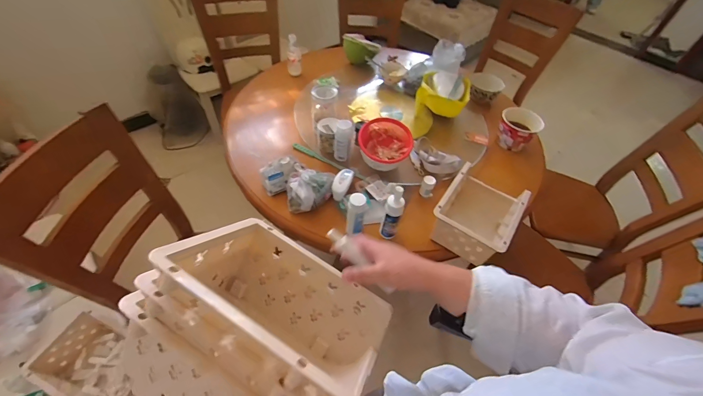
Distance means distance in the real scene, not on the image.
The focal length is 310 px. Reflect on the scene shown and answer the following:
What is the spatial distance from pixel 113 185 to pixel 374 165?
821mm

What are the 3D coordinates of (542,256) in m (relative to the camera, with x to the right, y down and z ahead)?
(0.789, 0.240, 1.279)

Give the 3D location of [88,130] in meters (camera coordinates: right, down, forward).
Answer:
(-0.724, -0.187, 0.852)

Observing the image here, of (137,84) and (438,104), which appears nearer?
(438,104)

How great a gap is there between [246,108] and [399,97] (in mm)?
656

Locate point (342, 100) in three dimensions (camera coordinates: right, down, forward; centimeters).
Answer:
(-4.0, -44.8, 142.2)

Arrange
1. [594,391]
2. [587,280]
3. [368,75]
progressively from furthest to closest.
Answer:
[368,75]
[587,280]
[594,391]

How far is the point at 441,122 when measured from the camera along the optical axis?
1242mm

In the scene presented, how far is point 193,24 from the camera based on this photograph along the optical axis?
79.87 inches

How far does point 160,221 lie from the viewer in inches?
50.14

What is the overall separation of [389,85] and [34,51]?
77.31 inches

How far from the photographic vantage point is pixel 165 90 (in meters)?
2.002

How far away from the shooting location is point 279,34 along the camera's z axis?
6.062ft

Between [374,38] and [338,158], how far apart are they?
1536 millimetres

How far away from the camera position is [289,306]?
1.574ft

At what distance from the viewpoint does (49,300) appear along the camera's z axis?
1.089 metres

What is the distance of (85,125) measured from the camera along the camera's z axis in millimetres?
842

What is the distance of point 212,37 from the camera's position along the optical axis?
169.5cm

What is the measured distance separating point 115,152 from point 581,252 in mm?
1961

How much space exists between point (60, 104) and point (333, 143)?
2.000 m

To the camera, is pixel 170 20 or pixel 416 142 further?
pixel 170 20

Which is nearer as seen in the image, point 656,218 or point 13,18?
point 656,218

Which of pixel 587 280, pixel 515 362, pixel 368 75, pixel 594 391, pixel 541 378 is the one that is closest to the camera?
pixel 594 391
